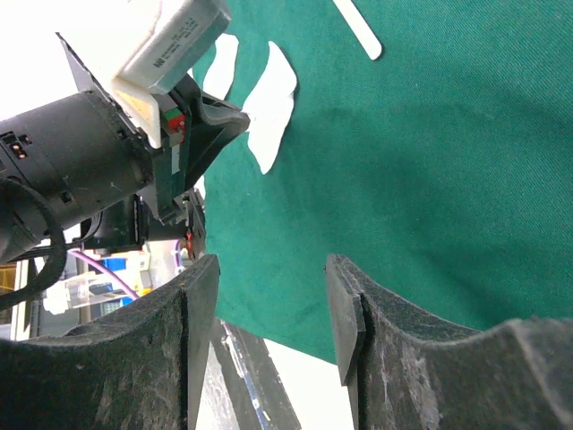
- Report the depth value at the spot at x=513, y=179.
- 135 millimeters
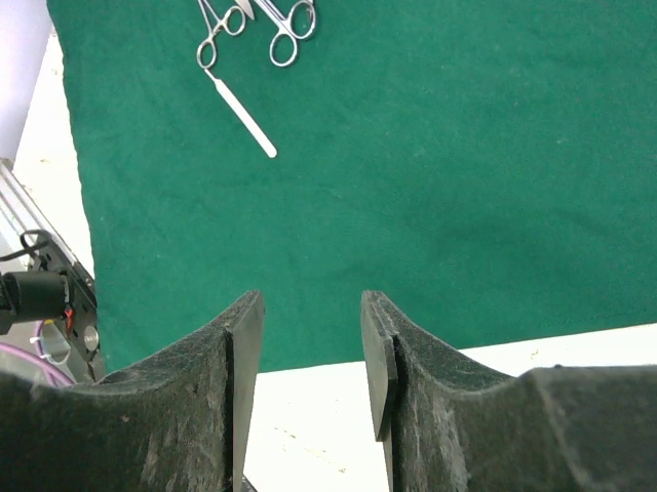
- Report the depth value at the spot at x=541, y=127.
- 236 millimeters
